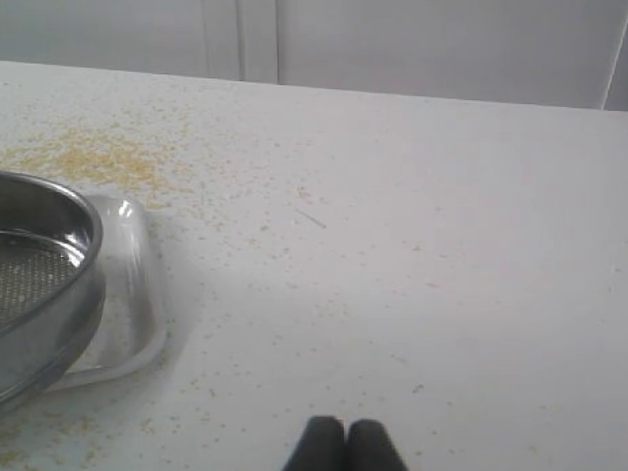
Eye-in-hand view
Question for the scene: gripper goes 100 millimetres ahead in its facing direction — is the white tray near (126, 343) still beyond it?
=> Yep
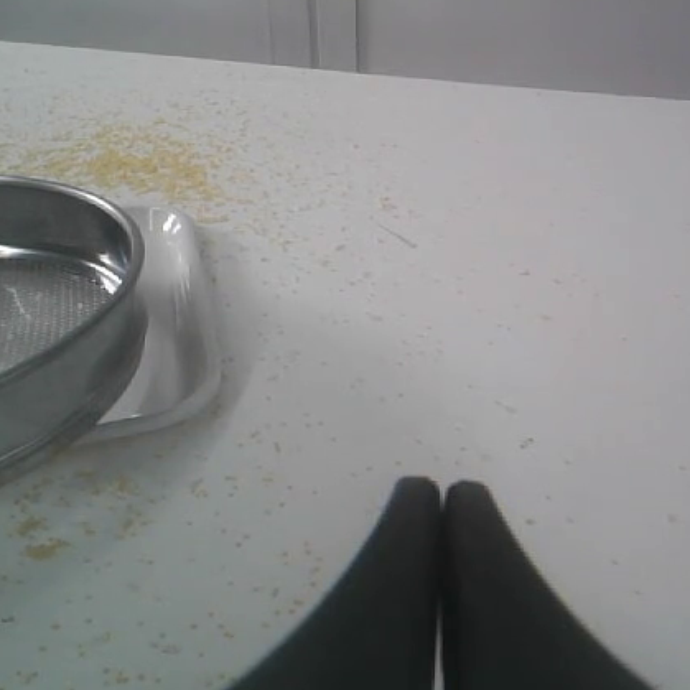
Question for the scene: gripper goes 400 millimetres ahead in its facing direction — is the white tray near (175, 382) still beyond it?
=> Nope
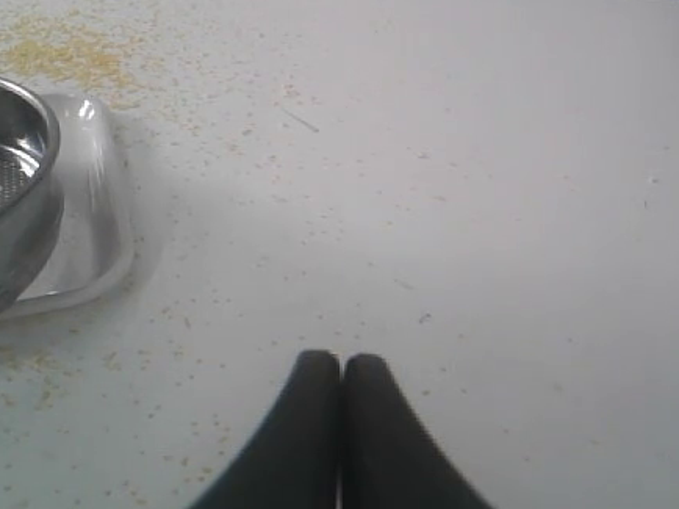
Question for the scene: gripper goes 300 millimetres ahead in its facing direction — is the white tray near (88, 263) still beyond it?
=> Nope
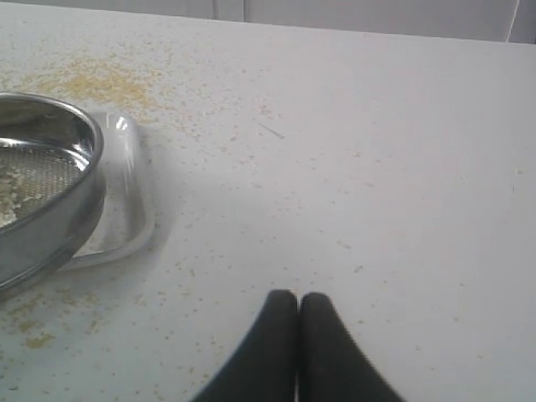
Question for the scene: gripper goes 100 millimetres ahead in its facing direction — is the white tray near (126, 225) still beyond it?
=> Yep
